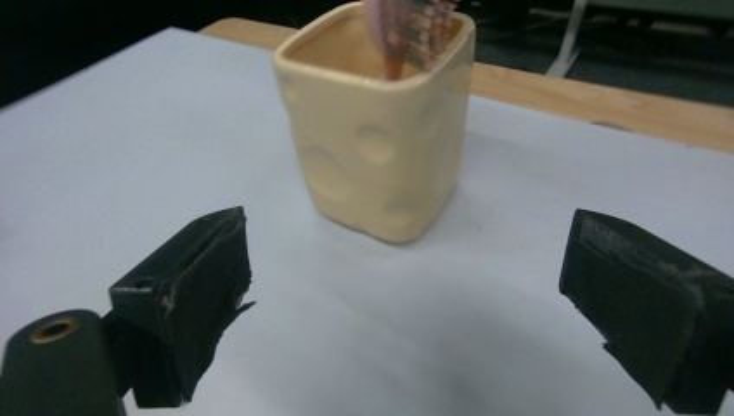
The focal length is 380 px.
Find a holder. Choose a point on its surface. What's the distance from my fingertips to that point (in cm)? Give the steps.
Where the fingertips would meet: pixel (396, 229), depth: about 11.2 cm
Holder: pixel (381, 130), depth: about 16.5 cm
Forward = object depth - fingertip depth = 16.5 - 11.2 = 5.3 cm
Right of the fingertips: about -0.2 cm
Down from the fingertips: about -4.0 cm
Total distance = sqrt(forward^2 + right^2 + down^2) = sqrt(5.3^2 + (-0.2)^2 + (-4.0)^2) = 6.6 cm
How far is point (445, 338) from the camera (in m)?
0.190
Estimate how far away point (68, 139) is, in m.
0.349
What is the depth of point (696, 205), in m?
0.231
